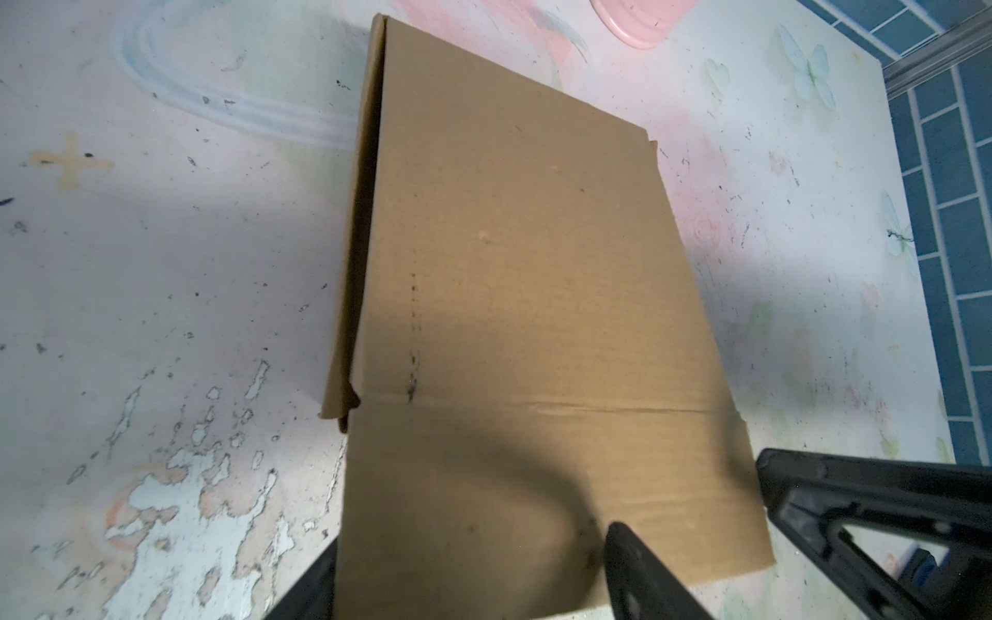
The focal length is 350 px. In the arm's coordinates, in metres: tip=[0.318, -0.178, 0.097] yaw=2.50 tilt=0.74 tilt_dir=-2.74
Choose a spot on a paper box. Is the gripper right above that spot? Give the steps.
Paper box: pixel (526, 257)
Going straight down, the gripper lands at: (479, 541)
Error right in the image ≈ 0.024 m
Error up in the image ≈ 0.083 m
Image right, in the arm's axes = (cos(yaw), sin(yaw)) = (cos(2.50), sin(2.50)) = (-0.801, 0.598)
Image up, in the arm's axes = (-sin(yaw), cos(yaw)) = (-0.598, -0.801)
Move = error right · image right + error up · image up = 0.024 · (-0.801, 0.598) + 0.083 · (-0.598, -0.801) = (-0.069, -0.052) m
New position = tip + move = (0.318, -0.178) + (-0.069, -0.052) = (0.249, -0.230) m
Distance to move = √((-0.069)² + (-0.052)²) = 0.086 m
Lined up (within 0.02 m)? 0.086 ≥ 0.02, so no
